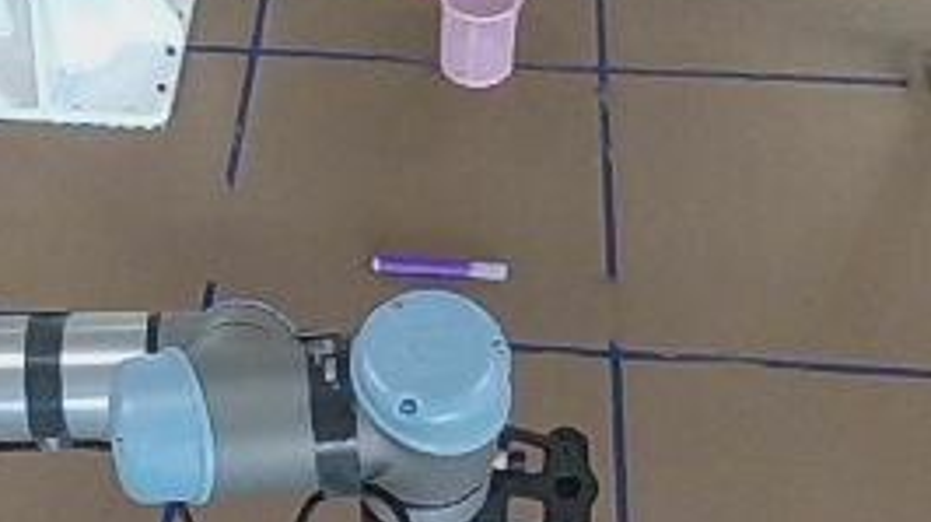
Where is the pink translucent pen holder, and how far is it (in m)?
(477, 19), 1.391 m
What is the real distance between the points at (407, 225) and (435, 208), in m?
0.04
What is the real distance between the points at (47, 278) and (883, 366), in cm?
81.9
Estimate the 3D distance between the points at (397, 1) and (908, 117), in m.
0.59
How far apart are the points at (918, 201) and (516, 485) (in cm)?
82.6
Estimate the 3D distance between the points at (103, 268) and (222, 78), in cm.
29.3
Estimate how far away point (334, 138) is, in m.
1.41
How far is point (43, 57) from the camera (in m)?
1.39
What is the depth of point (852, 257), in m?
1.31
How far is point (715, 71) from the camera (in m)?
1.47
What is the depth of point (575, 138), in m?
1.41
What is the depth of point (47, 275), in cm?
129.4
